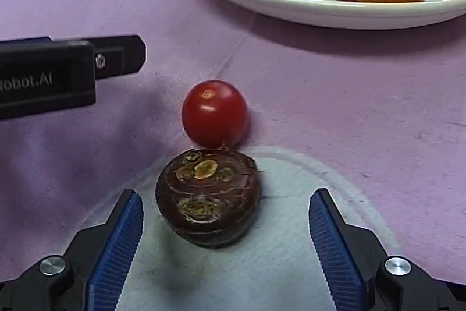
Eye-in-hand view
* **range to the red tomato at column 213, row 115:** 6 inches
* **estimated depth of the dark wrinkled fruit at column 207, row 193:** 5 inches
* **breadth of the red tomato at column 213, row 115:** 1 inch
